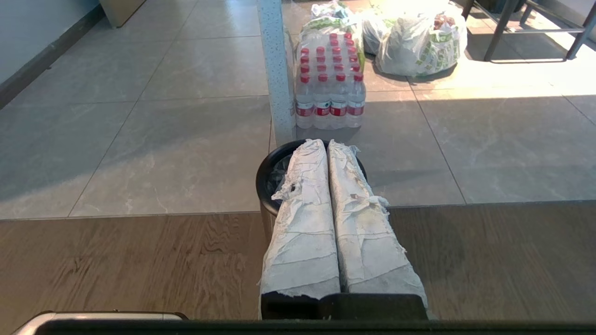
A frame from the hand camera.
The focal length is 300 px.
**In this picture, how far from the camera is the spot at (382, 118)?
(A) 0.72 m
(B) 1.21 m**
(B)

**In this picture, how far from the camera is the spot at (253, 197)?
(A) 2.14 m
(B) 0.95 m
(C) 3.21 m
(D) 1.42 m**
(B)

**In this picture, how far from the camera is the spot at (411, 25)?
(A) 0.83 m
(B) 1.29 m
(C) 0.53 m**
(B)

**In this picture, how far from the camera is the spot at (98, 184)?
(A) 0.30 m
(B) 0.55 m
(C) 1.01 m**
(C)

